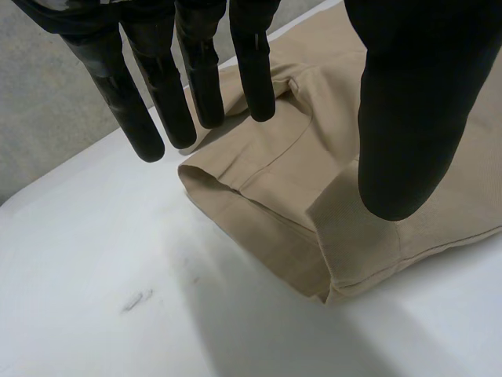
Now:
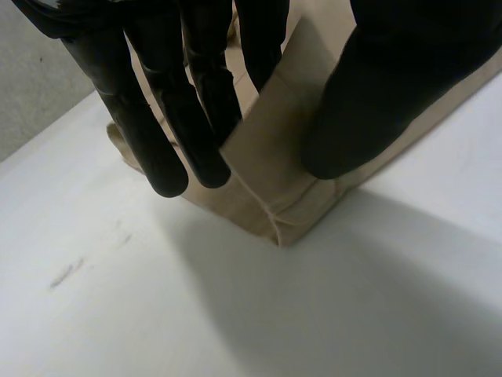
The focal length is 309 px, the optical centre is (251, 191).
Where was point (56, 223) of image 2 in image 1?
[124, 245]
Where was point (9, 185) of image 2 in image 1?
[74, 192]
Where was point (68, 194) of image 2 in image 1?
[133, 217]
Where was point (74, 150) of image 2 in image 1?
[135, 169]
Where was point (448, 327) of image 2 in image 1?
out of view
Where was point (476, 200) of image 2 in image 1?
out of view
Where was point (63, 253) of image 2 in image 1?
[133, 278]
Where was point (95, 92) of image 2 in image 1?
[153, 108]
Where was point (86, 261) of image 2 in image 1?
[155, 292]
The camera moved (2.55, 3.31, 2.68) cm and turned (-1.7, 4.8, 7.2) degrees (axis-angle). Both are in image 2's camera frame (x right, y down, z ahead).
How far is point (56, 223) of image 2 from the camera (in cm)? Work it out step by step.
Match in image 1: (124, 245)
Lens distortion: small
Without the rotation = (124, 245) rotated by (1.7, -4.8, -7.2) degrees = (101, 255)
Parallax in x = 101 − 56 = 45 px
Pixels from centre = 101 − 251 = -150 px
Depth = (focal length × move right − pixels from centre × move ahead) / parallax = (309 × 2.55 − (-150) × 2.68) / 45 = (787.95 − (-402)) / 45 = 1189.95 / 45 = 26.4 cm
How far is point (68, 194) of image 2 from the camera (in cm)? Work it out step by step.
Match in image 1: (133, 217)
Lens distortion: small
Without the rotation = (133, 217) rotated by (1.7, -4.8, -7.2) degrees = (107, 225)
Parallax in x = 107 − 68 = 39 px
Pixels from centre = 107 − 251 = -144 px
Depth = (focal length × move right − pixels from centre × move ahead) / parallax = (309 × 2.55 − (-144) × 2.68) / 39 = (787.95 − (-385.92)) / 39 = 1173.87 / 39 = 30.1 cm
